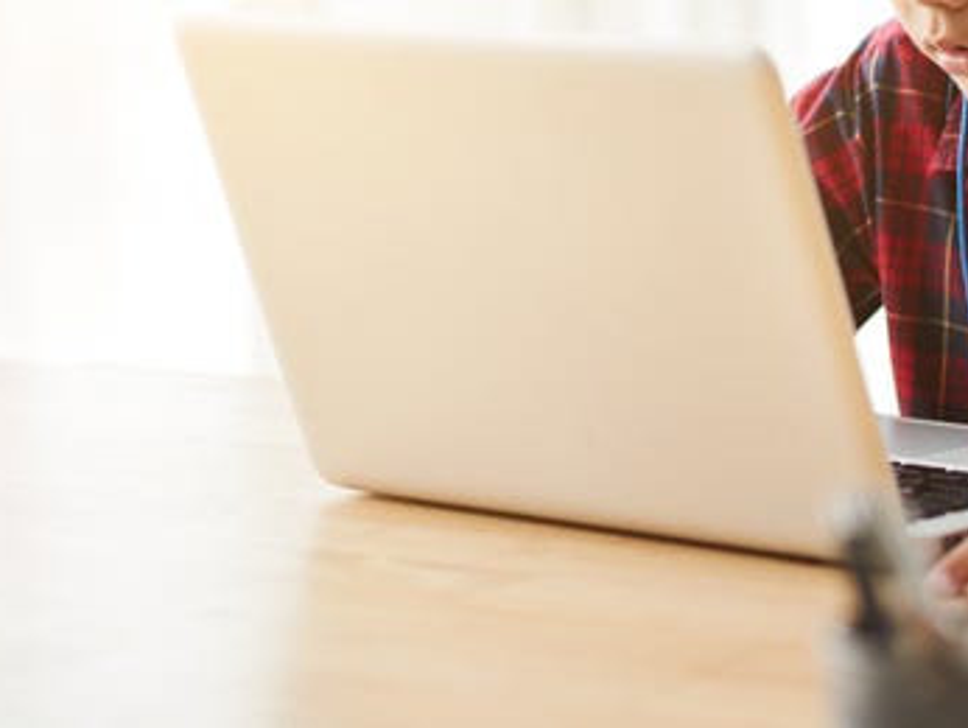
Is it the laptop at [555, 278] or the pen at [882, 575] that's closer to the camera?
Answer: pen
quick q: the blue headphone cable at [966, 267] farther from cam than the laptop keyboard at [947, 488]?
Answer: yep
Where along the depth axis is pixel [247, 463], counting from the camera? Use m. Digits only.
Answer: 2.3
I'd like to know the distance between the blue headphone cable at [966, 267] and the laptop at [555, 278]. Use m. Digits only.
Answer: 0.6
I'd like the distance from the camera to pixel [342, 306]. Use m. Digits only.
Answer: 2.1
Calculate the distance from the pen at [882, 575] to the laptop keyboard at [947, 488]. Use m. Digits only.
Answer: 0.7
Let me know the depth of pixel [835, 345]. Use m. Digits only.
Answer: 1.9
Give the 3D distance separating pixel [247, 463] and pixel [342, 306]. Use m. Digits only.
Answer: 0.2
